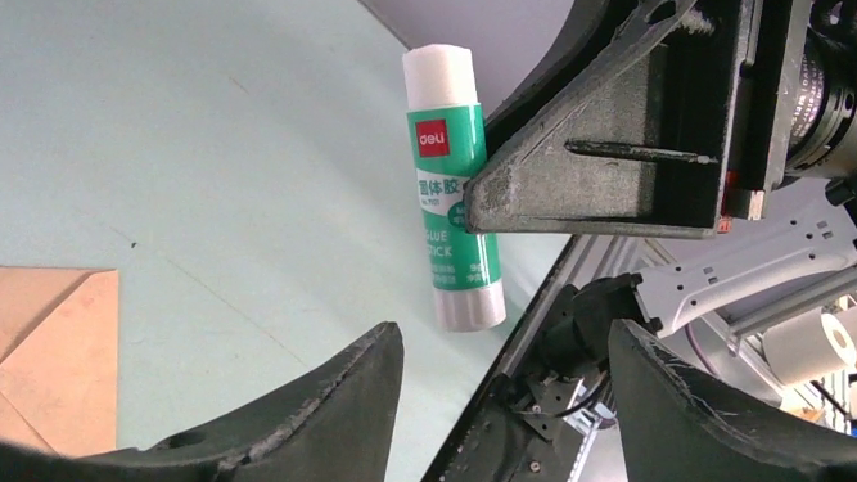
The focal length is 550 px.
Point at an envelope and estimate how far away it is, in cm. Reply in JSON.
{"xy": [40, 355], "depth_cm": 37.6}
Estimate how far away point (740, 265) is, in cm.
49.7
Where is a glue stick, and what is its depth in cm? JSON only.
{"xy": [450, 187], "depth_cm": 14.4}
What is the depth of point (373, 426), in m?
0.12
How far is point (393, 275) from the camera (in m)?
0.57
